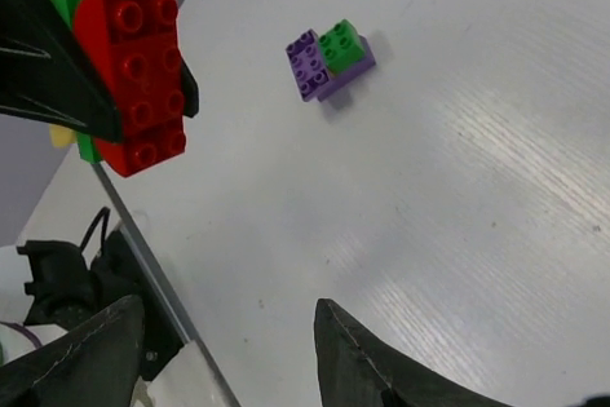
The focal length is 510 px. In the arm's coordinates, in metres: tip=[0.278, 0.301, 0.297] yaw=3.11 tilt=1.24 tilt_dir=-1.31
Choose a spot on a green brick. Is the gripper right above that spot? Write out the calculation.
Green brick: pixel (340, 45)
Going straight down, the gripper lands at: (499, 347)
Error right in the picture ≈ -0.084 m
Error up in the picture ≈ 0.256 m
Picture right, in the arm's axes = (cos(yaw), sin(yaw)) = (cos(3.11), sin(3.11)) = (-1.000, 0.032)
Picture up, in the arm's axes = (-sin(yaw), cos(yaw)) = (-0.032, -1.000)
Move = error right × picture right + error up × picture up = -0.084 × (-1.000, 0.032) + 0.256 × (-0.032, -1.000) = (0.076, -0.259) m
Target = tip + move = (0.278, 0.301) + (0.076, -0.259) = (0.354, 0.042) m
Length of the move = √(0.076² + (-0.259)²) = 0.270 m
Lined up (within 0.02 m)? 0.270 ≥ 0.02, so no
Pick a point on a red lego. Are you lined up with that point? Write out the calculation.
Red lego: pixel (124, 26)
Going straight down, the gripper lands at: (499, 347)
Error right in the picture ≈ -0.019 m
Error up in the picture ≈ 0.089 m
Picture right, in the arm's axes = (cos(yaw), sin(yaw)) = (cos(3.11), sin(3.11)) = (-1.000, 0.032)
Picture up, in the arm's axes = (-sin(yaw), cos(yaw)) = (-0.032, -1.000)
Move = error right × picture right + error up × picture up = -0.019 × (-1.000, 0.032) + 0.089 × (-0.032, -1.000) = (0.016, -0.090) m
Target = tip + move = (0.278, 0.301) + (0.016, -0.090) = (0.294, 0.211) m
Length of the move = √(0.016² + (-0.090)²) = 0.091 m
Lined up (within 0.02 m)? 0.091 ≥ 0.02, so no
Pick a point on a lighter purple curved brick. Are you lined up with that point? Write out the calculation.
Lighter purple curved brick: pixel (305, 58)
Going straight down, the gripper lands at: (499, 347)
Error right in the picture ≈ -0.121 m
Error up in the picture ≈ 0.261 m
Picture right, in the arm's axes = (cos(yaw), sin(yaw)) = (cos(3.11), sin(3.11)) = (-1.000, 0.032)
Picture up, in the arm's axes = (-sin(yaw), cos(yaw)) = (-0.032, -1.000)
Move = error right × picture right + error up × picture up = -0.121 × (-1.000, 0.032) + 0.261 × (-0.032, -1.000) = (0.113, -0.265) m
Target = tip + move = (0.278, 0.301) + (0.113, -0.265) = (0.391, 0.036) m
Length of the move = √(0.113² + (-0.265)²) = 0.288 m
Lined up (within 0.02 m)? 0.288 ≥ 0.02, so no
